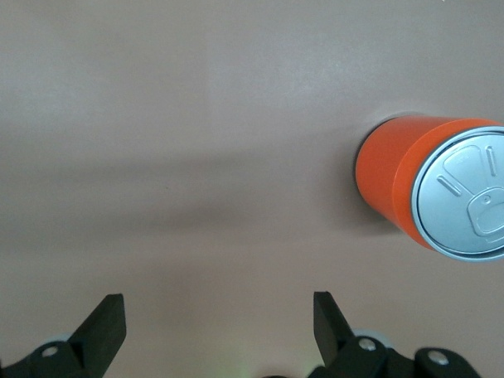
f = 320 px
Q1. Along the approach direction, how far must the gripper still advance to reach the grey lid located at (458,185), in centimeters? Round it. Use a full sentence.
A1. The forward distance from the fingertips along the gripper's pointing direction to the grey lid located at (458,185) is 21cm.

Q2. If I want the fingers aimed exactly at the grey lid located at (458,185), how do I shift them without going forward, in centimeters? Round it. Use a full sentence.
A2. Aiming the tool tip at the grey lid located at (458,185) without moving forward requires 27cm right and 3cm up.

